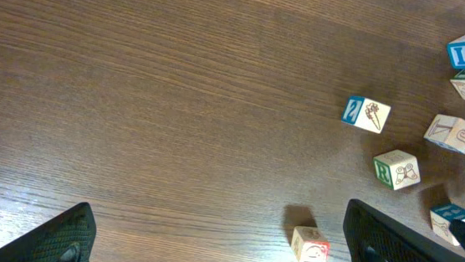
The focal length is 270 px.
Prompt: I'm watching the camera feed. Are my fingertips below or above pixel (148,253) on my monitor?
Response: Above

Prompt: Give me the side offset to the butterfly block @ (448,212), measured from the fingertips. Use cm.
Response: 26.9 cm right

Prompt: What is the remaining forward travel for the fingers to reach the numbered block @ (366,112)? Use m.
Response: 0.178 m

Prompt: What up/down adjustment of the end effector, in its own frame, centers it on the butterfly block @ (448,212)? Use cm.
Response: 16.4 cm down

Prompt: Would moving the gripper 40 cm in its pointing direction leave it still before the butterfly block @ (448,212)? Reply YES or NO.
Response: NO

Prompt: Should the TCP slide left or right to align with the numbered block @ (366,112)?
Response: Right

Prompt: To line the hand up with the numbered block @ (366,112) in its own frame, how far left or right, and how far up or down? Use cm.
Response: 14.7 cm right; 4.0 cm down

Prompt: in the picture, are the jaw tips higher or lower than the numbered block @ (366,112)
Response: Lower

